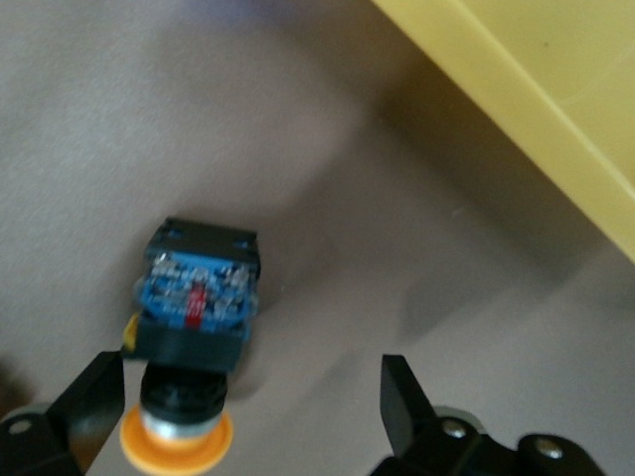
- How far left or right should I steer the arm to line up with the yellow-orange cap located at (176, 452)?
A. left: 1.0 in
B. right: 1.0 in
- A.
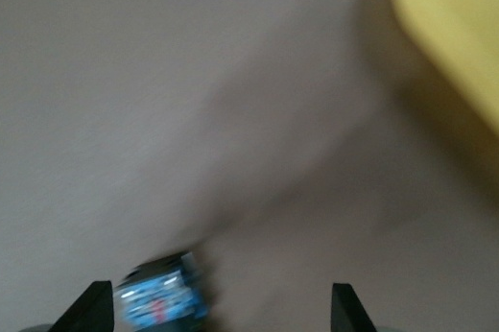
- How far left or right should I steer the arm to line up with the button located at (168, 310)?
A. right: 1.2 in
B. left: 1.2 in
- B.
